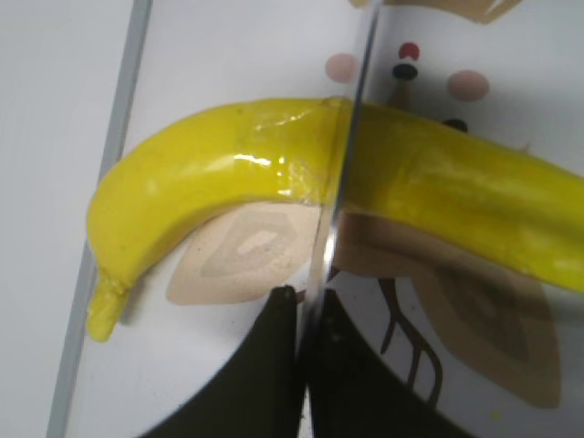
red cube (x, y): red cube not found
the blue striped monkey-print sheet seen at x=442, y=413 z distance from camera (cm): no blue striped monkey-print sheet in view
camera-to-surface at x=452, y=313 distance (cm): 14
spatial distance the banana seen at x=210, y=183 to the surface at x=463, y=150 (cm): 7
